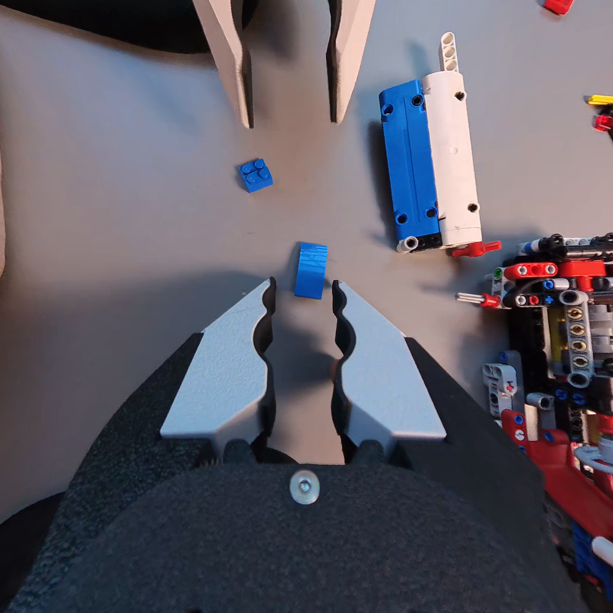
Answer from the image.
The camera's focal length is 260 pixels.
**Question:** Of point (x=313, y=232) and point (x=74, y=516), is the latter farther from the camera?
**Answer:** No

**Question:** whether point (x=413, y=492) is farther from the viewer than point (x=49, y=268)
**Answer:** No

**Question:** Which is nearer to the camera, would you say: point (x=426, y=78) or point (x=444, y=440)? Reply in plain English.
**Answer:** point (x=444, y=440)

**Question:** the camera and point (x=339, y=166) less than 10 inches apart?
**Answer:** Yes

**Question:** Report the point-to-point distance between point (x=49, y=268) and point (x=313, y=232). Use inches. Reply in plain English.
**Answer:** Estimated: 6.0 inches.

